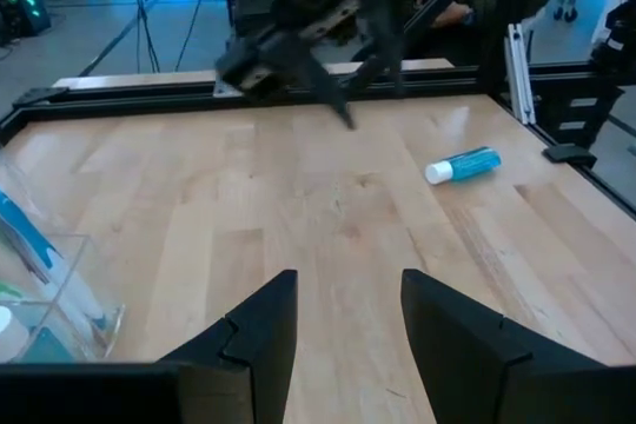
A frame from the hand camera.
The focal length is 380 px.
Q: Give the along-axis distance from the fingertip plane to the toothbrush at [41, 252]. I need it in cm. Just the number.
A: 11.7
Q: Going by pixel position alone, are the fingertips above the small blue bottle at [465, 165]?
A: no
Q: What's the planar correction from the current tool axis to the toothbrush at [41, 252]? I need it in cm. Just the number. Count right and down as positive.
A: (-18.0, 4.7)
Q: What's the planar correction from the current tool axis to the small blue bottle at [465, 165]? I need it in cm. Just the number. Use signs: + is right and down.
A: (15.8, 3.6)
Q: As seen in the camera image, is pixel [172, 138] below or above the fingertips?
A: above
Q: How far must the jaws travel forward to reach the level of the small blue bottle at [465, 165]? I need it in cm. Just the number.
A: 32.1
